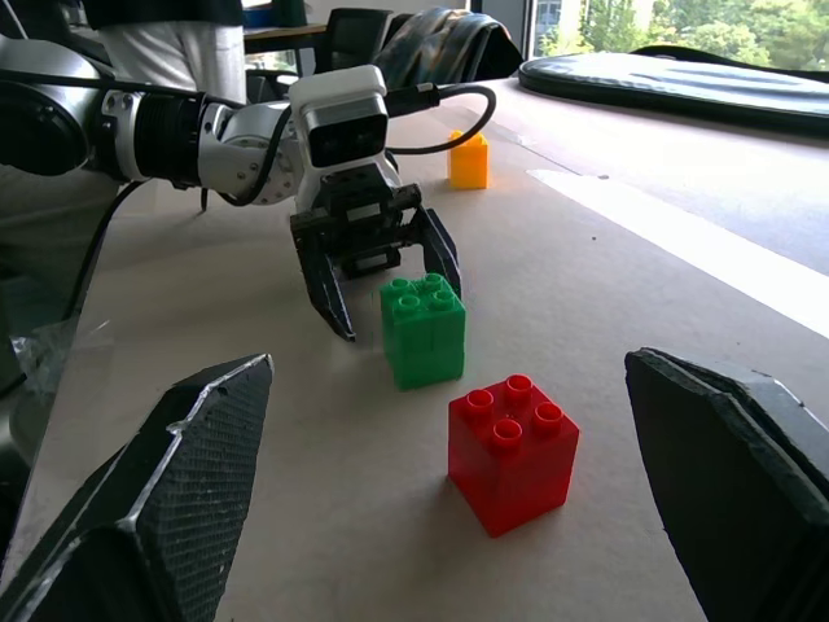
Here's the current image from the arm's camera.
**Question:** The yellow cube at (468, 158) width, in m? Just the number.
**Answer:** 0.032

